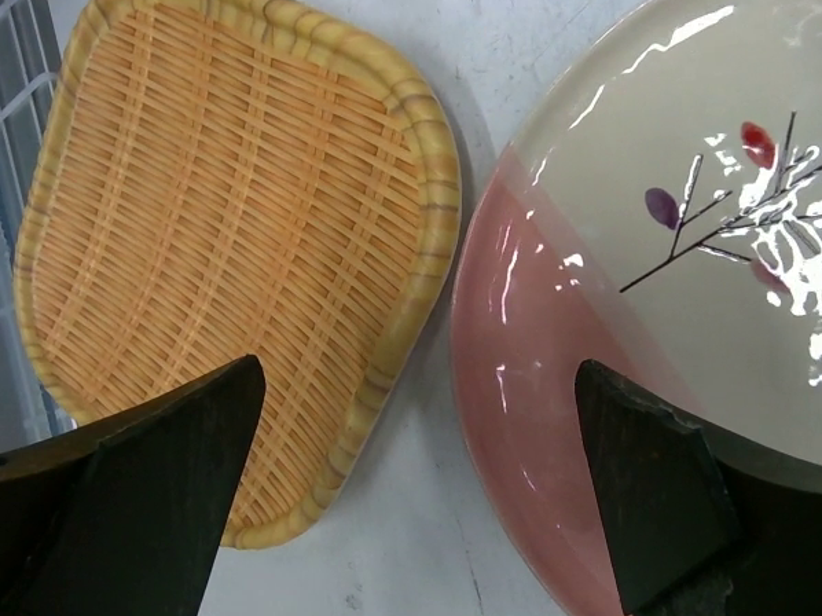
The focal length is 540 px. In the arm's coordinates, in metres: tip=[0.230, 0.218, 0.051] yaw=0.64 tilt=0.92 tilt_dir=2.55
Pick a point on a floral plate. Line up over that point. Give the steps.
Floral plate: at (660, 249)
Where the gripper would land: (459, 358)
Offset right in the picture ≈ 0.061 m
Offset up in the picture ≈ 0.035 m
Picture right, in the arm's axes = (cos(yaw), sin(yaw)) = (cos(0.64), sin(0.64)) = (0.802, 0.597)
Picture up, in the arm's axes = (-sin(yaw), cos(yaw)) = (-0.597, 0.802)
Move = offset right · picture right + offset up · picture up = 0.061 · (0.802, 0.597) + 0.035 · (-0.597, 0.802) = (0.028, 0.064) m
Goal = tip + move = (0.230, 0.218) + (0.028, 0.064) = (0.258, 0.282) m
Distance to move = √(0.028² + 0.064²) = 0.070 m
Lined up already (within 0.02 m)? 0.070 ≥ 0.02, so no
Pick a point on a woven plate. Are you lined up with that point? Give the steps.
Woven plate: at (205, 237)
Where the gripper would land: (459, 358)
Offset right in the picture ≈ -0.116 m
Offset up in the picture ≈ 0.044 m
Picture right, in the arm's axes = (cos(yaw), sin(yaw)) = (cos(0.64), sin(0.64)) = (0.802, 0.597)
Picture up, in the arm's axes = (-sin(yaw), cos(yaw)) = (-0.597, 0.802)
Move = offset right · picture right + offset up · picture up = -0.116 · (0.802, 0.597) + 0.044 · (-0.597, 0.802) = (-0.119, -0.034) m
Goal = tip + move = (0.230, 0.218) + (-0.119, -0.034) = (0.111, 0.184) m
Distance to move = √((-0.119)² + (-0.034)²) = 0.124 m
Lined up (within 0.02 m)? 0.124 ≥ 0.02, so no
